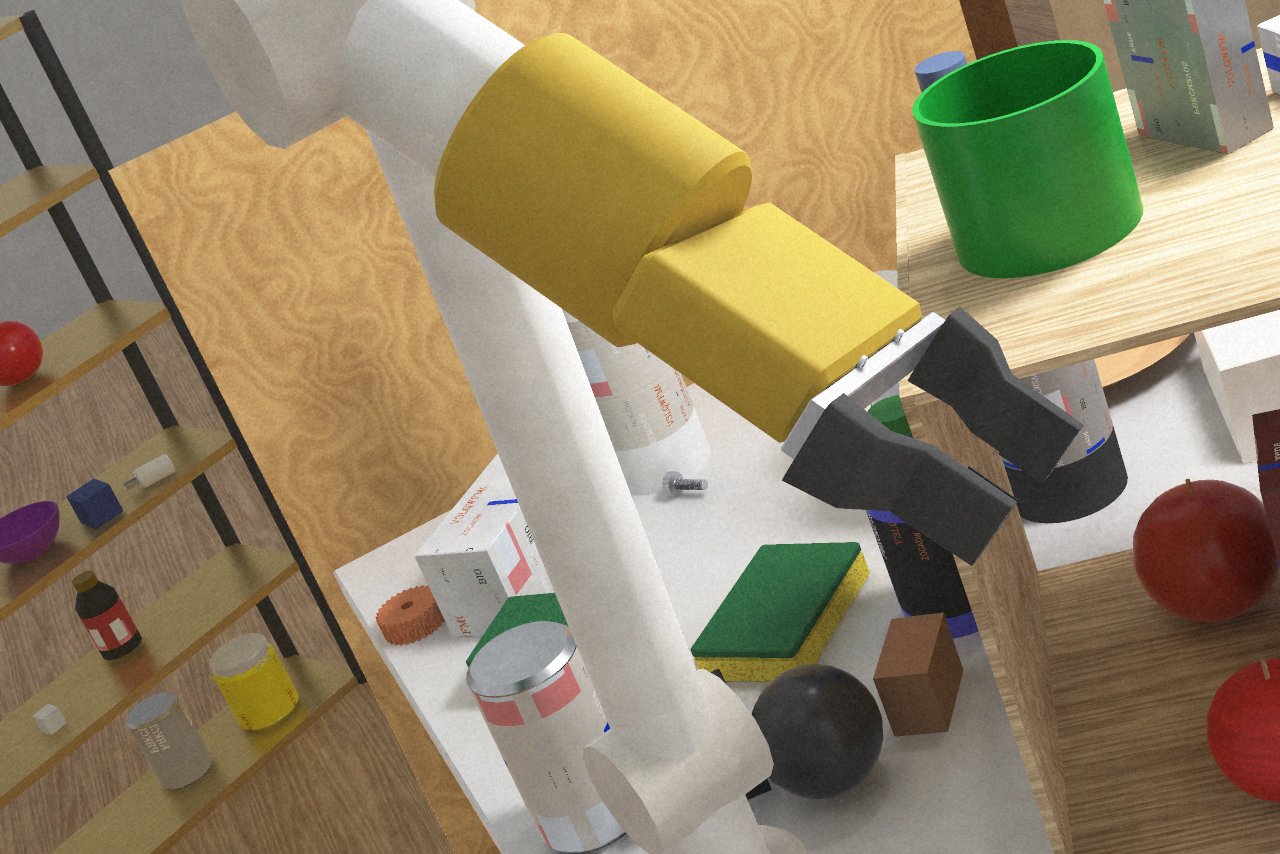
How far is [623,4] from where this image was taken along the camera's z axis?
1.67 meters

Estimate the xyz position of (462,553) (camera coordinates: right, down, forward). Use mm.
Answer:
(-120, 86, 1356)

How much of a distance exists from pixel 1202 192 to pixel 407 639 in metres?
0.71

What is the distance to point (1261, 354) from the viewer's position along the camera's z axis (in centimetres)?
121.3

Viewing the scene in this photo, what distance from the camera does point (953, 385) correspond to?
629 millimetres

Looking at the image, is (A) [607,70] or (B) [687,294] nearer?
(B) [687,294]

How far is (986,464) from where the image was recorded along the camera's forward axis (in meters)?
1.08

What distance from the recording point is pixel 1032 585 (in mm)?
1155

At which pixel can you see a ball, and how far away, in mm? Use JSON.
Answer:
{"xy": [819, 730], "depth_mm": 1062}

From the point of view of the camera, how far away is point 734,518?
4.634ft

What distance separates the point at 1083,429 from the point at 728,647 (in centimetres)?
25.7

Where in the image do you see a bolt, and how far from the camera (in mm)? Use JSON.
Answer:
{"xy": [680, 484], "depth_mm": 1461}

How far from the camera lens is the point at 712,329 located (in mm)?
552

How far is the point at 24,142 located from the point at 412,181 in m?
1.84

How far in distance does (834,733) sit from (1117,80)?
764mm

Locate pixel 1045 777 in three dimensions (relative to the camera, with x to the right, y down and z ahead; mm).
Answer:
(194, 168, 957)

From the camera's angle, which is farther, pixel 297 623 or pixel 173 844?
pixel 297 623

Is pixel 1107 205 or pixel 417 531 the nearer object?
pixel 1107 205

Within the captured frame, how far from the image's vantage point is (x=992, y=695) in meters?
1.13
